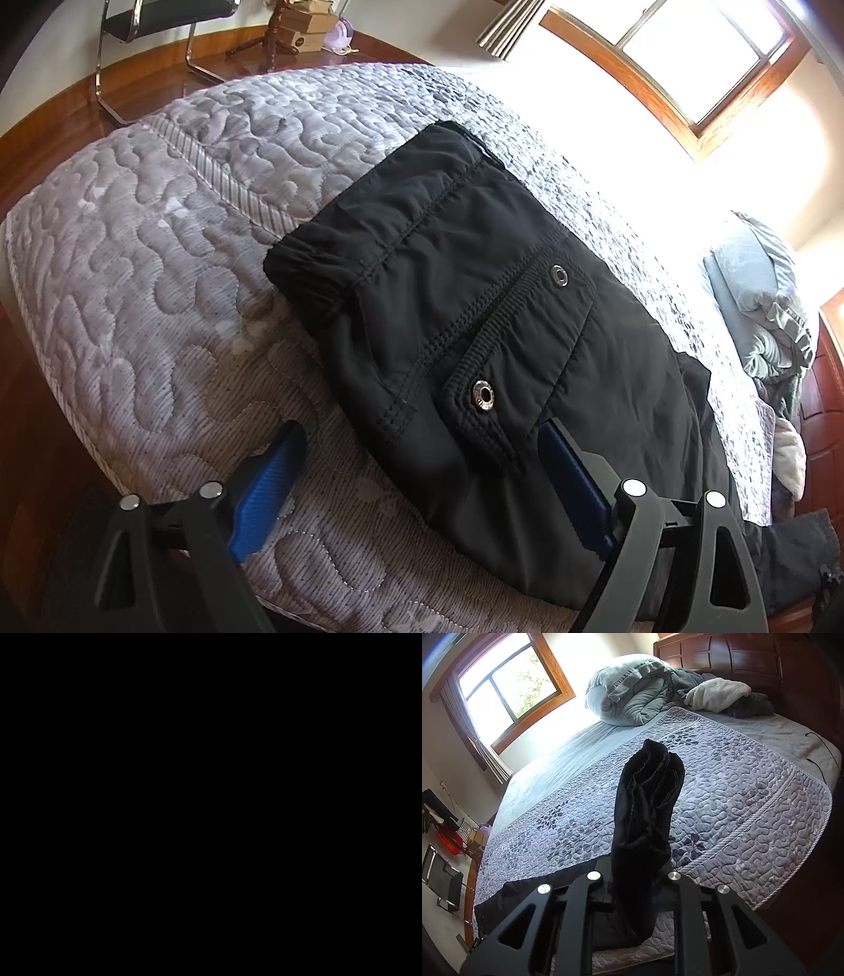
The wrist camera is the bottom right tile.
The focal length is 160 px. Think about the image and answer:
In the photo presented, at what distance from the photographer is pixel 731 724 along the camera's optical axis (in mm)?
544

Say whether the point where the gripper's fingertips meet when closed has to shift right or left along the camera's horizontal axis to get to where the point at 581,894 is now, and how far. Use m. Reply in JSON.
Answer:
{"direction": "left", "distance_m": 0.025}

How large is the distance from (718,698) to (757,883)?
2.475 ft

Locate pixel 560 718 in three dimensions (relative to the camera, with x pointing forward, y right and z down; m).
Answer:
(1.726, -0.946, -1.133)

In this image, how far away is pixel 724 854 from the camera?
10.89 inches

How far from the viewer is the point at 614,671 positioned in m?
0.710

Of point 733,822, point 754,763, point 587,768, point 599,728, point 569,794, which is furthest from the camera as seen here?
point 599,728

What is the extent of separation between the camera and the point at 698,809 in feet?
1.174

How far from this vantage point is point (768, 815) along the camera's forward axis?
0.274m

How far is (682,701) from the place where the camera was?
2.570 feet

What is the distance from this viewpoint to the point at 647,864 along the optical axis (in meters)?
0.081

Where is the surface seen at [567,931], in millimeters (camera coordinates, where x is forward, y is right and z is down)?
(41, -24, 45)

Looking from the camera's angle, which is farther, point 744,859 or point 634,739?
point 634,739

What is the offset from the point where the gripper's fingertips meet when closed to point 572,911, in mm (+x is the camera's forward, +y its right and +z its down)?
(-77, -26, 7)

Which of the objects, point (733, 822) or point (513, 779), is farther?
point (513, 779)

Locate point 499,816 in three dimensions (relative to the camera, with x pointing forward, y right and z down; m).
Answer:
(0.936, -1.040, 0.085)

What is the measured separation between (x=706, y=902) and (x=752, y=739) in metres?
0.608

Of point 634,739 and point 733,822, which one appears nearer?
point 733,822

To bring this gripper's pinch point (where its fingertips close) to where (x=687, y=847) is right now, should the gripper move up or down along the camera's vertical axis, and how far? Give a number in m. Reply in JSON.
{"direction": "down", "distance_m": 0.051}

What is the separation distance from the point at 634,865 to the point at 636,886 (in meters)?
0.015

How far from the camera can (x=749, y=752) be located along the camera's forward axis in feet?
1.315

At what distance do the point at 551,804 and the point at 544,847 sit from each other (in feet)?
0.840

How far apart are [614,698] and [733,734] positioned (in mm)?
683

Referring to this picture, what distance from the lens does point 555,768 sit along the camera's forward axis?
100.2cm

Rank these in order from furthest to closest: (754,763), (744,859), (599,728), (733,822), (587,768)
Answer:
(599,728)
(587,768)
(754,763)
(733,822)
(744,859)

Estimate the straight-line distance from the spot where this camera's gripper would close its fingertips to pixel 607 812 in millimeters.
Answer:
357

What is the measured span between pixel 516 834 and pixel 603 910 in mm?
819
